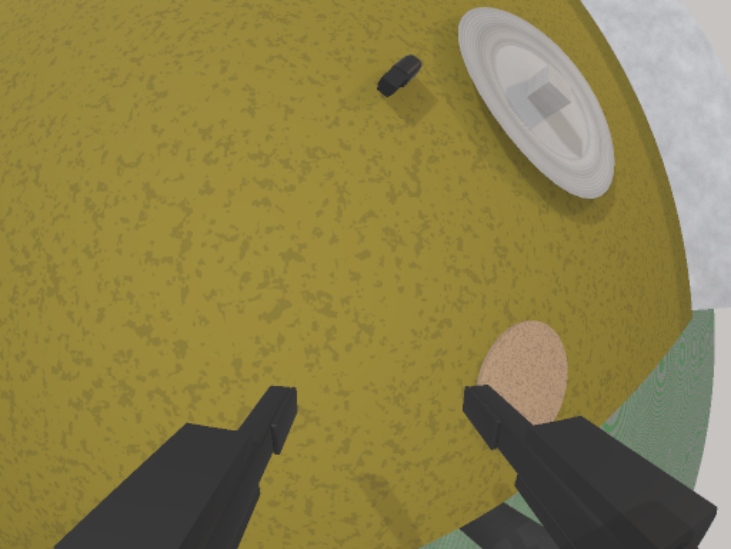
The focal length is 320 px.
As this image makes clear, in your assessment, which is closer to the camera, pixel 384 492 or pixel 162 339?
pixel 162 339

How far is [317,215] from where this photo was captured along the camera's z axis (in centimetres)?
18.3

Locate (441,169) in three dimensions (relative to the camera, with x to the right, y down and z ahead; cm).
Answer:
(5.4, -7.4, 21.6)

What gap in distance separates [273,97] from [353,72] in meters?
0.064

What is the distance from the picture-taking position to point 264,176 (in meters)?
0.176

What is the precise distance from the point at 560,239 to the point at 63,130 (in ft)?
1.311

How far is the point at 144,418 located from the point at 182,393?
29mm

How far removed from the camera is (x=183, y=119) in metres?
0.162

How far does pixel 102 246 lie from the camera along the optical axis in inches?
5.52

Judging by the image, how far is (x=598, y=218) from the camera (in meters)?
0.280

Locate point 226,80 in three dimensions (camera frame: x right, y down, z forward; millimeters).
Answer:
(-92, -128, 173)

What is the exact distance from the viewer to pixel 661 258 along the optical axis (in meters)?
0.343

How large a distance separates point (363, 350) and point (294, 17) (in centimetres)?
25.2

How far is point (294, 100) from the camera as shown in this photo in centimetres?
18.6

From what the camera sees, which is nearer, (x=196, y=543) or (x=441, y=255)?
(x=196, y=543)

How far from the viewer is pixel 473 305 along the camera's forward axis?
0.211 meters

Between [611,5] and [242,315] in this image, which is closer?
[242,315]
